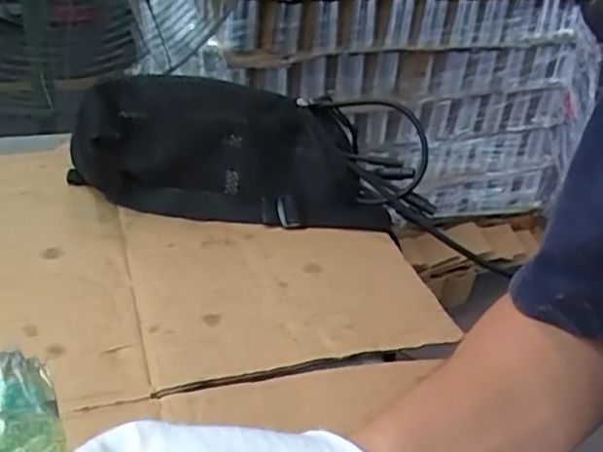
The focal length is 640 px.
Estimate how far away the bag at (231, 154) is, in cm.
51.6
